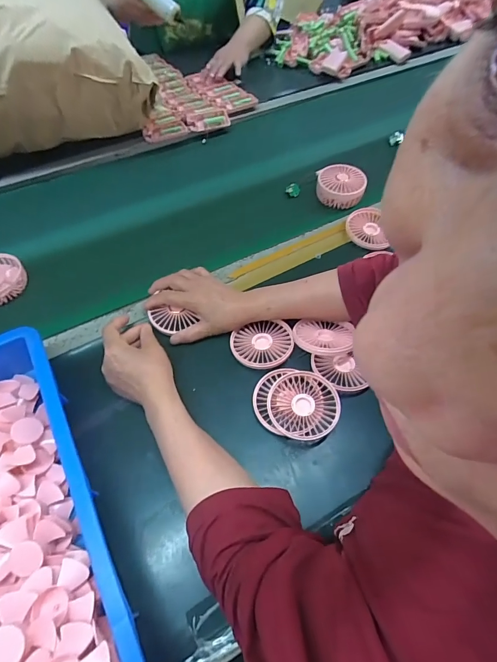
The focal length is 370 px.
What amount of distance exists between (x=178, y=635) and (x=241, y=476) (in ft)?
0.518

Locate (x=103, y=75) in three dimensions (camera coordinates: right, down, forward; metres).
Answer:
(-0.276, -0.488, 0.698)

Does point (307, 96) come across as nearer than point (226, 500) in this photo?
No

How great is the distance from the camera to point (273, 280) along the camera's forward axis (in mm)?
589

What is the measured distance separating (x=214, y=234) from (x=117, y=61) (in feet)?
1.289

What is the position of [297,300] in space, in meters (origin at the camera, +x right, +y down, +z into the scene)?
(0.067, -0.042, 0.502)

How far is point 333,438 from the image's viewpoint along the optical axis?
461 millimetres

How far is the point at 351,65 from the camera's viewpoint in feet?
3.156

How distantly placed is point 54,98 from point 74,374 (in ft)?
1.847

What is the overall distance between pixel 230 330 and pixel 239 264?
0.132 m

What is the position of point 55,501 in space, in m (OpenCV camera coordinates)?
(-0.209, 0.184, 0.395)

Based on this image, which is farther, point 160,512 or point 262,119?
point 262,119

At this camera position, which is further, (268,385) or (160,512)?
(268,385)

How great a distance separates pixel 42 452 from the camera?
41.8 centimetres

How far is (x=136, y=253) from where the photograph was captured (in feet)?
2.081

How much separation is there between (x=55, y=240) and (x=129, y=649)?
62.0 cm

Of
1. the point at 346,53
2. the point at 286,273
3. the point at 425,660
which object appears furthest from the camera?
the point at 346,53

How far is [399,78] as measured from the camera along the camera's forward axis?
100.1 cm

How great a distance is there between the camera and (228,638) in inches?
13.85

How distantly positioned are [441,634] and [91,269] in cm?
62.7

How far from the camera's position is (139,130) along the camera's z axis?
2.635ft

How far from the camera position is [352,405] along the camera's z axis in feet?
1.580

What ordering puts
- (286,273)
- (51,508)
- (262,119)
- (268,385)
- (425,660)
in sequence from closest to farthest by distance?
(425,660)
(51,508)
(268,385)
(286,273)
(262,119)
